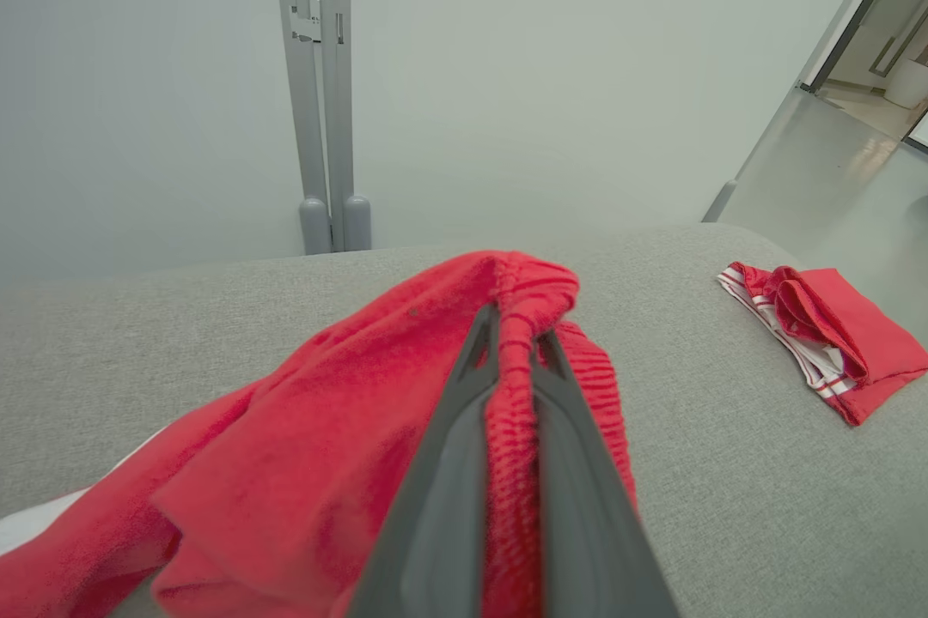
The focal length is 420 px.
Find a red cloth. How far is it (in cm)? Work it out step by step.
Pixel: (825, 320)
Edge pixels: (779, 267), (891, 393)
Apparent span = sqrt((891 - 779)^2 + (393 - 267)^2) = 169 px
Actual span: about 16.5 cm
Depth = focal length * actual span / apparent span = 420 * 16.5 / 169 = 41.0 cm
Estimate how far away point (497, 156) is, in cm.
75.4
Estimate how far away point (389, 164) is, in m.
0.68
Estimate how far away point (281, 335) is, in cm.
31.4
